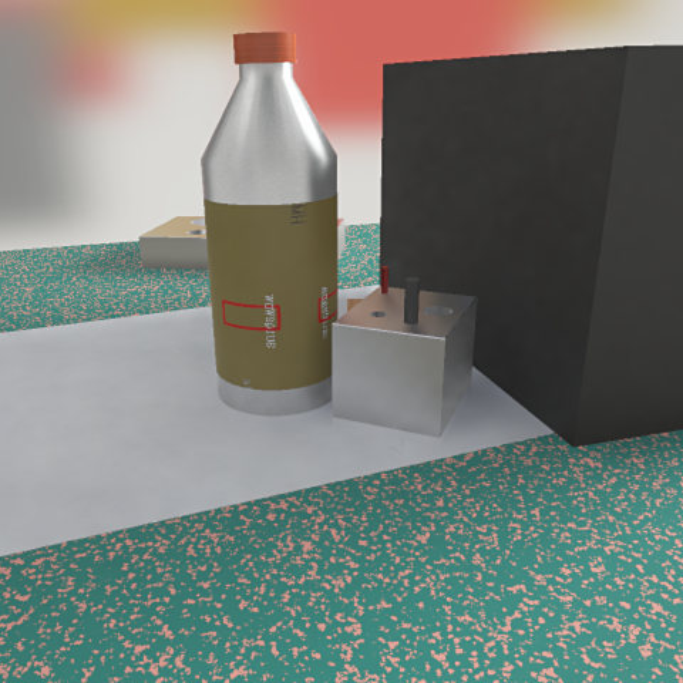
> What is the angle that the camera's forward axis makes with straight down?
roughly 69°
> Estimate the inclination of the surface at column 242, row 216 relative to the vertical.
roughly 0°
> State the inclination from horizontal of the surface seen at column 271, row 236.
roughly 90°
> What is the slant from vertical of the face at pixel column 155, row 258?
roughly 0°
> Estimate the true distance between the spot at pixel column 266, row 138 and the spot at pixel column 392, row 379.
roughly 5 inches
